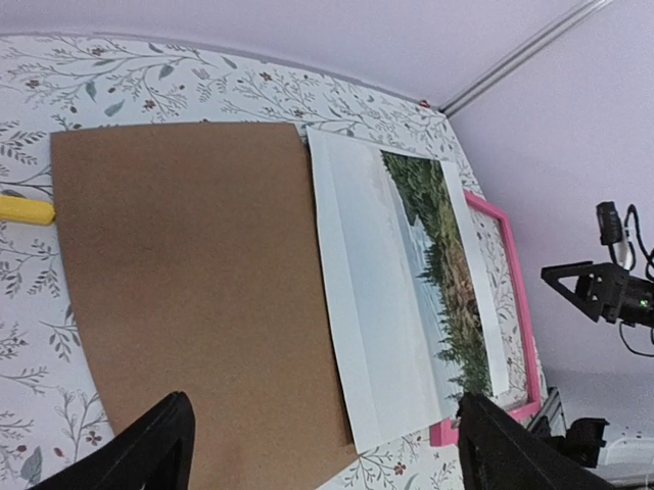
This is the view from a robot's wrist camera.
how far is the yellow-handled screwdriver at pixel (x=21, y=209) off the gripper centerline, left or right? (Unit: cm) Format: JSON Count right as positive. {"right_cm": -25.2}
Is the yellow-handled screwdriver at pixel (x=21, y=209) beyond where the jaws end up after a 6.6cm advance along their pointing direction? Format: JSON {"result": true}
